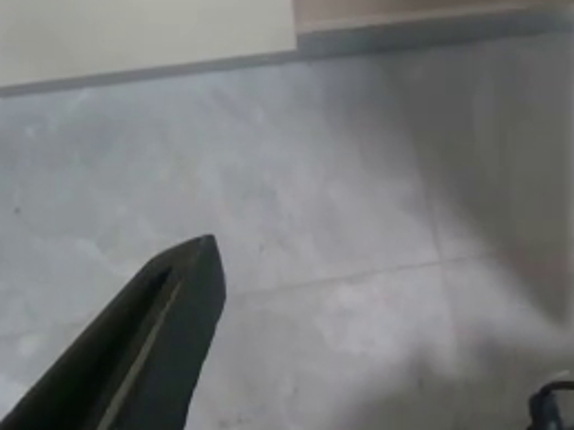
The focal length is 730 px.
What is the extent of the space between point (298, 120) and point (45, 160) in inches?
10.30

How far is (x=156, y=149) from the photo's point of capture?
820mm

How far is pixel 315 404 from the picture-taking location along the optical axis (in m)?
0.743

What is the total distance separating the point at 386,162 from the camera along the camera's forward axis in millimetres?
811

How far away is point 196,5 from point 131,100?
22.5 cm

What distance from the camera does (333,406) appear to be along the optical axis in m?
0.742

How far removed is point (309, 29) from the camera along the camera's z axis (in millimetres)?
698

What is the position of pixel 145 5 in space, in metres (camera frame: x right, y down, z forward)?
(-0.107, -0.164, 0.625)

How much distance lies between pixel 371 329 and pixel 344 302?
4.0 cm

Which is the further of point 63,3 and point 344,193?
point 344,193

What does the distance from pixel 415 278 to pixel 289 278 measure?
0.446ft

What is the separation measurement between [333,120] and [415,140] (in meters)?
0.093

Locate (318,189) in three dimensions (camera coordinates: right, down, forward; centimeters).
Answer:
(3.6, -2.7, 80.7)

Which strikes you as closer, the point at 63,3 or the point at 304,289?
the point at 63,3

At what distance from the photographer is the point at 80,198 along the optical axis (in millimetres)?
810

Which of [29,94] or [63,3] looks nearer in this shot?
[63,3]

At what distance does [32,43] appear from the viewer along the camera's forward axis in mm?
656

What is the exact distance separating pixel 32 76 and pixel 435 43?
41.7 centimetres

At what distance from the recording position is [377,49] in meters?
0.833

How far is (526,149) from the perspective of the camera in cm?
80.9

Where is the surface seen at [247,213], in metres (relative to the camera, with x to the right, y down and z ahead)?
(-0.039, 0.000, 0.803)
